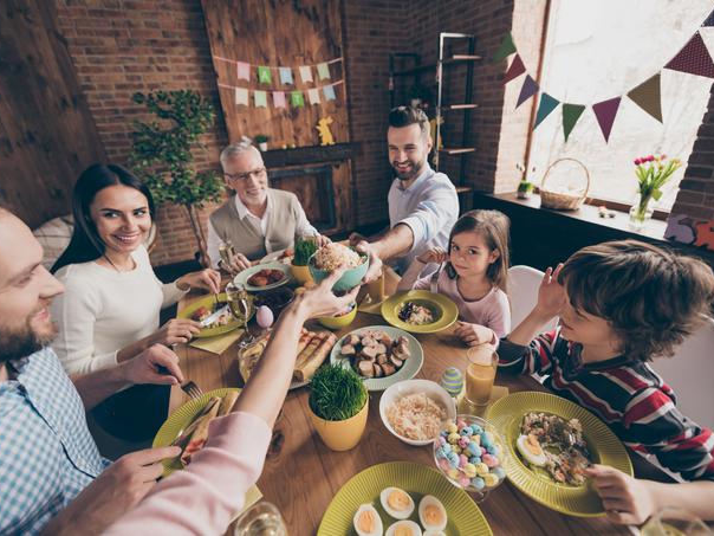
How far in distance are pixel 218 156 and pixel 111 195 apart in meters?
3.14

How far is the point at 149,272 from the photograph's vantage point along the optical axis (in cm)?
189

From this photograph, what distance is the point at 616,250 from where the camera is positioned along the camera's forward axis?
3.30ft

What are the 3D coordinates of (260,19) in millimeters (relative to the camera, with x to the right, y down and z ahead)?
(-1196, -3097, 4106)

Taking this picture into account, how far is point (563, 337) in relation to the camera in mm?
1162

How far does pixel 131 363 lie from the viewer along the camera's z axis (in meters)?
1.22

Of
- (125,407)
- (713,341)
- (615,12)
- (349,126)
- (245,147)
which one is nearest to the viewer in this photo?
(713,341)

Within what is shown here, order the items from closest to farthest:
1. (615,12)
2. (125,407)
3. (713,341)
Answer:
(713,341)
(125,407)
(615,12)

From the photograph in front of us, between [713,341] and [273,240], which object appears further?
[273,240]

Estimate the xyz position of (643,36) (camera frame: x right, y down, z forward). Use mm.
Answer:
(2412, -1948, 2683)

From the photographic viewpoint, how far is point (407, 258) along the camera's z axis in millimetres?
2358

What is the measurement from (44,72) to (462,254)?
4792 millimetres

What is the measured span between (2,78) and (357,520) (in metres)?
5.14

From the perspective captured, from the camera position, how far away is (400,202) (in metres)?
2.51

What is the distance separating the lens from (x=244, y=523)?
70cm

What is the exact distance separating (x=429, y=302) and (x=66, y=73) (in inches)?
187

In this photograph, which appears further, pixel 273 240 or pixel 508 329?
pixel 273 240

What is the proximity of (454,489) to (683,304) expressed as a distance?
2.69ft

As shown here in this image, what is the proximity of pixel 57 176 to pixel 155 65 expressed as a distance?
1.71 m

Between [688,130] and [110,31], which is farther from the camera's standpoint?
[110,31]

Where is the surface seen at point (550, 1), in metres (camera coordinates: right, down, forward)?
(2.00, -2.75, 3.32)

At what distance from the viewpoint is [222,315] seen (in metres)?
1.49

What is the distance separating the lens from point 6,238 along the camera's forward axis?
0.79m
